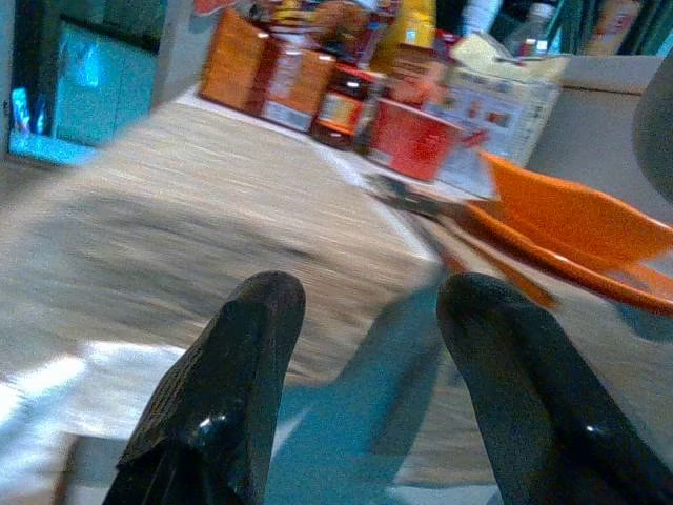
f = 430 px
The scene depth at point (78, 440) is 23.2 centimetres.
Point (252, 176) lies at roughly 28.6 centimetres from the camera.
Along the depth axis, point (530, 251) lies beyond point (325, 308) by 7.8 centimetres.
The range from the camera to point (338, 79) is 58.4 centimetres.
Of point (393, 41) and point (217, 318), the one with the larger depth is point (393, 41).
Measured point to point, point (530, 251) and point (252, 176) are 20.9 centimetres apart.
